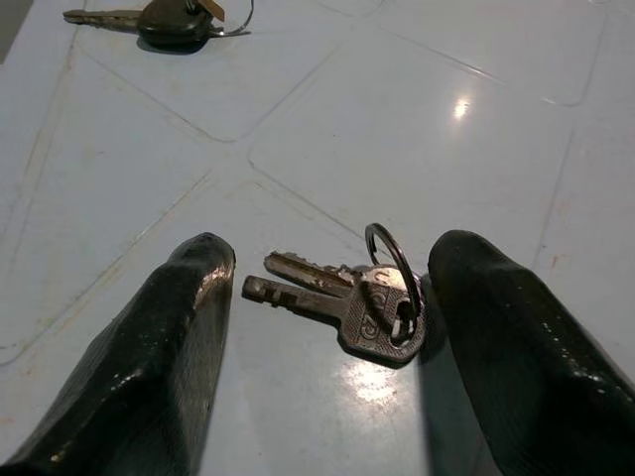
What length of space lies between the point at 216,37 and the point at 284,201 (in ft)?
0.35

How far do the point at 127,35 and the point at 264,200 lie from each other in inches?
4.74

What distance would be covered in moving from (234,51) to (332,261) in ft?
0.39

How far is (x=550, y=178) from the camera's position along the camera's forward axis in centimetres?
14.4

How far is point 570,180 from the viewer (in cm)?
14.4

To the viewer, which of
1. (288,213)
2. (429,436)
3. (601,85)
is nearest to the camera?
(429,436)

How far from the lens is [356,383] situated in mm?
99

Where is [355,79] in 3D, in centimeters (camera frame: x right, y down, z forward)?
(1.8, -6.5, 17.5)

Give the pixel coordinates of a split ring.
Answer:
(405, 266)

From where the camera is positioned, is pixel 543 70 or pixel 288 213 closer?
pixel 288 213

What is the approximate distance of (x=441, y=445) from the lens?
0.09 m

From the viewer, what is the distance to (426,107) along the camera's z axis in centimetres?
16.5

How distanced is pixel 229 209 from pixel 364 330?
57 mm

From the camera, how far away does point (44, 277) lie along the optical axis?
0.11m

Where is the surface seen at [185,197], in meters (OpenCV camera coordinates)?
(-0.042, -0.010, 0.131)

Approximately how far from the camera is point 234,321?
0.356 ft

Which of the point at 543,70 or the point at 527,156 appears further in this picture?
the point at 543,70

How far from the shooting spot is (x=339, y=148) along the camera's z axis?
0.15 metres
